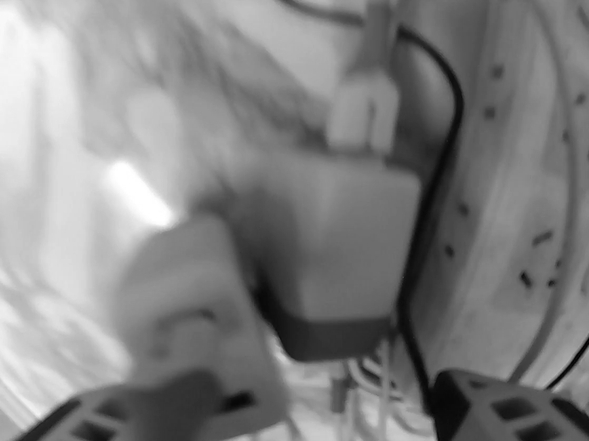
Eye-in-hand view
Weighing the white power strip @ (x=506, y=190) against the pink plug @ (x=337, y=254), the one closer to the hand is the pink plug.
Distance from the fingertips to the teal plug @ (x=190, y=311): 5.4 cm.
